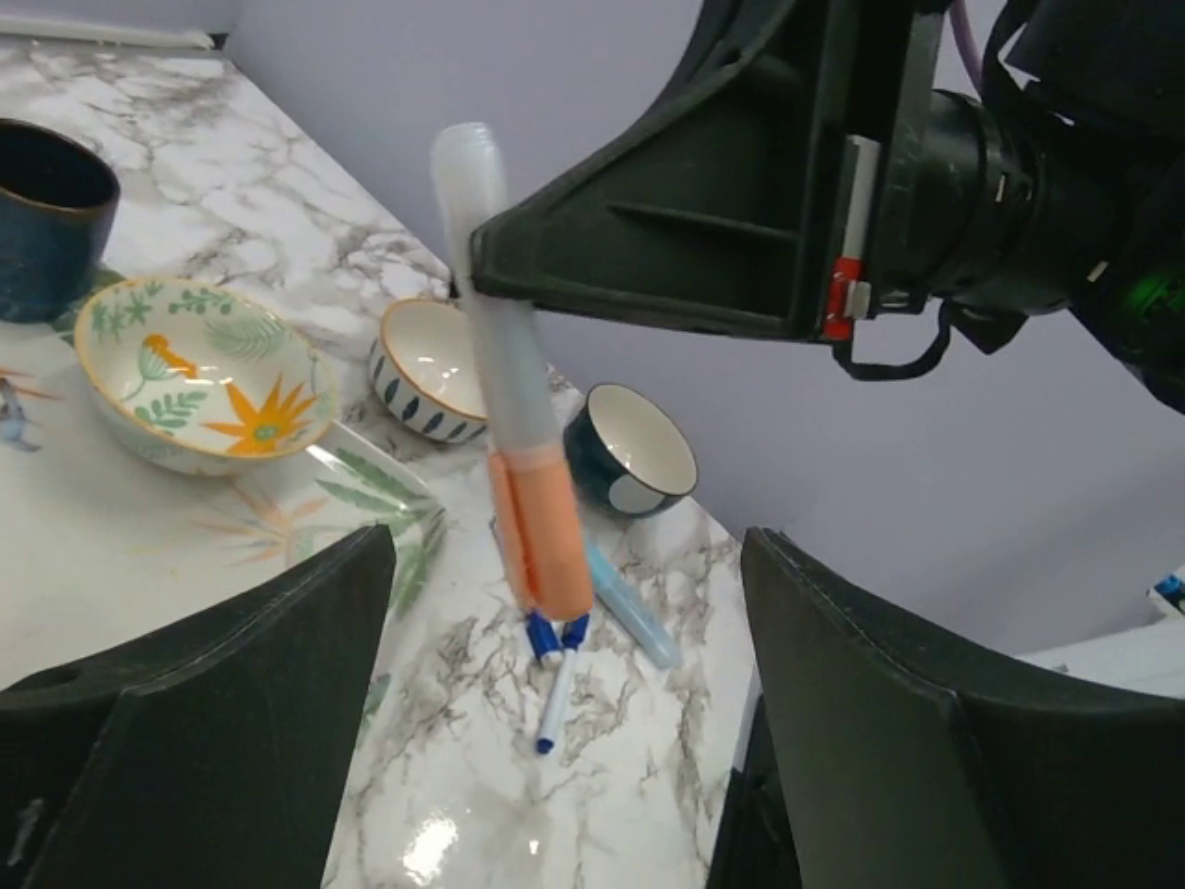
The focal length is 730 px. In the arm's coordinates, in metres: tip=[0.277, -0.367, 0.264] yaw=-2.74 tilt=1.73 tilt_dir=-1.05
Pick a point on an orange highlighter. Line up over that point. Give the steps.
Orange highlighter: pixel (539, 502)
Where the gripper would land: below the picture
Error right in the picture ≈ -0.001 m
Error up in the picture ≈ 0.021 m
Picture right, in the arm's axes = (cos(yaw), sin(yaw)) = (cos(-2.74), sin(-2.74)) = (-0.920, -0.391)
Picture up, in the arm's axes = (-sin(yaw), cos(yaw)) = (0.391, -0.920)
Move = error right × picture right + error up × picture up = -0.001 × (-0.920, -0.391) + 0.021 × (0.391, -0.920) = (0.009, -0.019) m
New position = tip + move = (0.277, -0.367) + (0.009, -0.019) = (0.286, -0.386) m
Length of the move = √(0.009² + (-0.019)²) = 0.021 m
Already lined up (within 0.02 m)? 0.021 ≥ 0.02, so no
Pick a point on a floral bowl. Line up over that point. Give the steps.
Floral bowl: pixel (195, 371)
Where the gripper would land: below the picture
Error right in the picture ≈ -0.112 m
Error up in the picture ≈ 0.235 m
Picture right, in the arm's axes = (cos(yaw), sin(yaw)) = (cos(-2.74), sin(-2.74)) = (-0.920, -0.391)
Picture up, in the arm's axes = (-sin(yaw), cos(yaw)) = (0.391, -0.920)
Move = error right × picture right + error up × picture up = -0.112 × (-0.920, -0.391) + 0.235 × (0.391, -0.920) = (0.195, -0.172) m
New position = tip + move = (0.277, -0.367) + (0.195, -0.172) = (0.472, -0.539) m
Length of the move = √(0.195² + (-0.172)²) = 0.260 m
Already lined up (within 0.02 m)? 0.260 ≥ 0.02, so no
